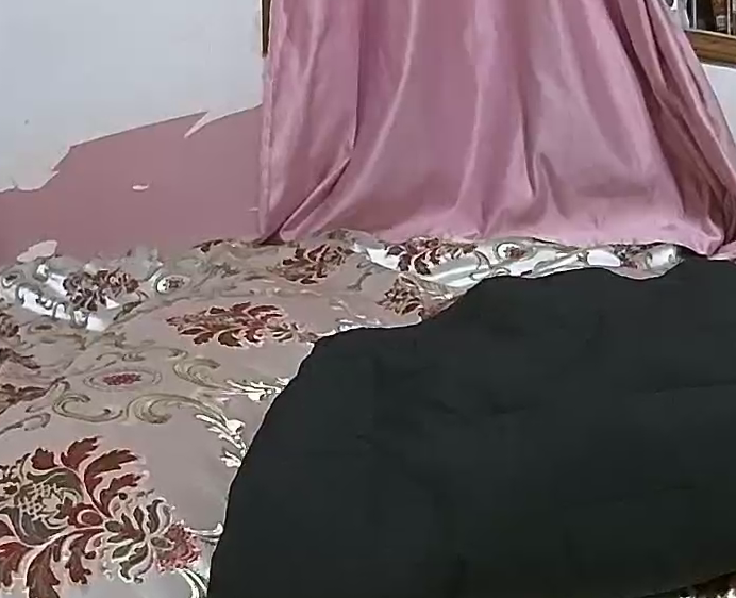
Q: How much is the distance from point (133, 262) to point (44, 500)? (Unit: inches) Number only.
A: 37.6
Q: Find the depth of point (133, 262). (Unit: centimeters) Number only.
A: 129.5
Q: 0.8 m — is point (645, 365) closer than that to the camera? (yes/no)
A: yes
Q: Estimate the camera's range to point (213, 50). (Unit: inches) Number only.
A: 56.4
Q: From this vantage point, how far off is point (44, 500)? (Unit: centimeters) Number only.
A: 39.9
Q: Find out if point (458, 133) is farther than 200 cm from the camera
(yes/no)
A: no
